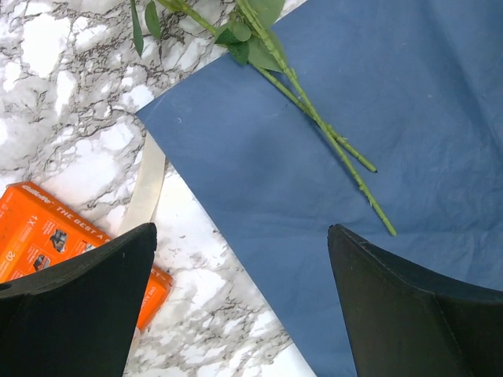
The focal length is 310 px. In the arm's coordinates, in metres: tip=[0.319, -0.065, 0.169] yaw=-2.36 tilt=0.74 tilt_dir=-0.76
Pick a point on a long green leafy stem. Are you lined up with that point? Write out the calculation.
Long green leafy stem: pixel (250, 42)
Spot straight below the gripper: (251, 189)
Offset right in the picture ≈ 0.000 m
Offset up in the picture ≈ 0.131 m
Picture right, in the arm's axes = (cos(yaw), sin(yaw)) = (cos(-2.36), sin(-2.36)) = (-0.710, -0.704)
Picture up, in the arm's axes = (-sin(yaw), cos(yaw)) = (0.704, -0.710)
Move = offset right × picture right + offset up × picture up = 0.000 × (-0.710, -0.704) + 0.131 × (0.704, -0.710) = (0.092, -0.093) m
Target = tip + move = (0.319, -0.065) + (0.092, -0.093) = (0.411, -0.158) m
Distance to move = √(0.092² + (-0.093)²) = 0.131 m
Lined up (within 0.02 m)? 0.131 ≥ 0.02, so no
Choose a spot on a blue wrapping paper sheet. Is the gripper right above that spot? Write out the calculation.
Blue wrapping paper sheet: pixel (404, 75)
Spot straight below the gripper: (251, 189)
Offset right in the picture ≈ 0.140 m
Offset up in the picture ≈ 0.106 m
Picture right, in the arm's axes = (cos(yaw), sin(yaw)) = (cos(-2.36), sin(-2.36)) = (-0.710, -0.704)
Picture up, in the arm's axes = (-sin(yaw), cos(yaw)) = (0.704, -0.710)
Move = offset right × picture right + offset up × picture up = 0.140 × (-0.710, -0.704) + 0.106 × (0.704, -0.710) = (-0.025, -0.174) m
Target = tip + move = (0.319, -0.065) + (-0.025, -0.174) = (0.294, -0.239) m
Distance to move = √((-0.025)² + (-0.174)²) = 0.176 m
Lined up (within 0.02 m)? 0.176 ≥ 0.02, so no
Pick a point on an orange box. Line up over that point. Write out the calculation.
Orange box: pixel (42, 233)
Spot straight below the gripper: (251, 189)
Offset right in the picture ≈ -0.196 m
Offset up in the picture ≈ -0.038 m
Picture right, in the arm's axes = (cos(yaw), sin(yaw)) = (cos(-2.36), sin(-2.36)) = (-0.710, -0.704)
Picture up, in the arm's axes = (-sin(yaw), cos(yaw)) = (0.704, -0.710)
Move = offset right × picture right + offset up × picture up = -0.196 × (-0.710, -0.704) + (-0.038) × (0.704, -0.710) = (0.112, 0.165) m
Target = tip + move = (0.319, -0.065) + (0.112, 0.165) = (0.431, 0.100) m
Distance to move = √(0.112² + 0.165²) = 0.199 m
Lined up already (within 0.02 m)? 0.199 ≥ 0.02, so no
